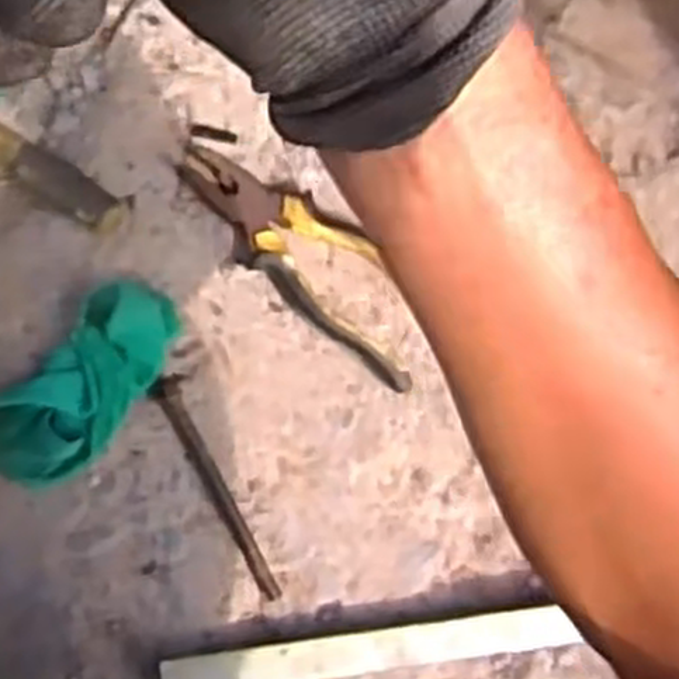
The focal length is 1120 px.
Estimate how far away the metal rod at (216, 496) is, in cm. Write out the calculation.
Edges: (164, 376), (268, 601)
Actual span ≈ 15.5 cm
Apparent span = √((268 − 164)² + (601 − 376)²) = 248 px
Depth = focal length × actual span ÷ apparent span = 1120 × 15.5 ÷ 248 = 70.0 cm
